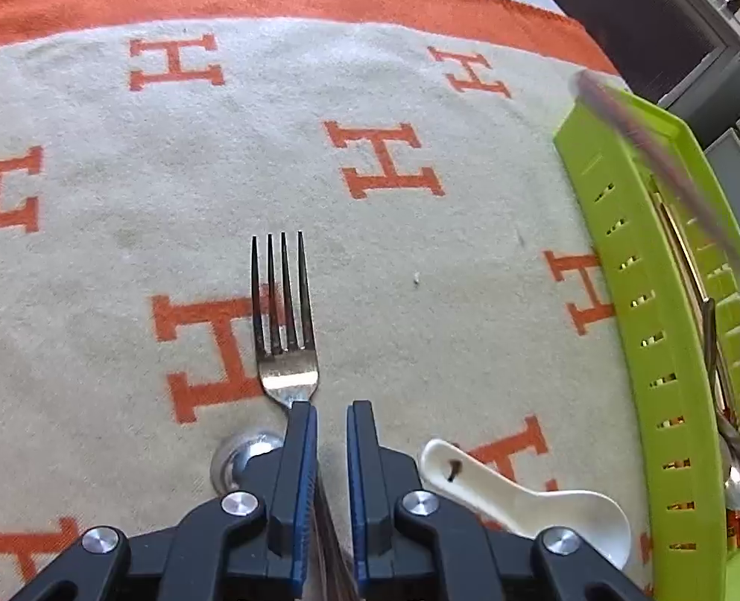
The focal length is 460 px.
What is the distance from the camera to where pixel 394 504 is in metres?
0.082

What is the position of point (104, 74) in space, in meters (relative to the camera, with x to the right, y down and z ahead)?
(-0.126, -0.110, 0.175)

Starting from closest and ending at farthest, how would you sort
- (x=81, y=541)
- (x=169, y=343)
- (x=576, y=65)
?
(x=81, y=541) < (x=169, y=343) < (x=576, y=65)

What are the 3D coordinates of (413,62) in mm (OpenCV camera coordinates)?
(27, -138, 242)

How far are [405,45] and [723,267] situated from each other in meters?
0.251

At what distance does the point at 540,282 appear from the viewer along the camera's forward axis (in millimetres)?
206

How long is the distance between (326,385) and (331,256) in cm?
5.0

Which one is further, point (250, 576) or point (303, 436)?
point (303, 436)

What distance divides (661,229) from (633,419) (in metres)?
0.092

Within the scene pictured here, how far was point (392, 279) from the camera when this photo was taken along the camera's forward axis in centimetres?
18.0

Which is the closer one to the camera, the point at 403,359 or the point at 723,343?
the point at 403,359

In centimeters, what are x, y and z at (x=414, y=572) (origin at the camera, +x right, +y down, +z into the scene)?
(0.8, 4.6, 6.7)

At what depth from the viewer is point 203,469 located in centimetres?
13.2

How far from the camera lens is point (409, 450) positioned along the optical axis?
15.6cm

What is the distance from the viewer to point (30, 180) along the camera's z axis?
145 millimetres

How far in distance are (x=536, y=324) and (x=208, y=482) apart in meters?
0.149

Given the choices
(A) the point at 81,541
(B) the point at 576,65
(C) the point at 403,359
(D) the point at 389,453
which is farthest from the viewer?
(B) the point at 576,65

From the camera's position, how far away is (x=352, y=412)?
119 millimetres

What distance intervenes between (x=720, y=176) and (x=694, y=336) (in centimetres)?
58.5

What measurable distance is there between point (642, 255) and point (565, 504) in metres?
0.122

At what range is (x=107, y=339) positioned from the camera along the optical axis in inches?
5.36

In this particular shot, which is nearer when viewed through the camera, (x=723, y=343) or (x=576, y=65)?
(x=723, y=343)

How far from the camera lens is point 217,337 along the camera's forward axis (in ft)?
0.491
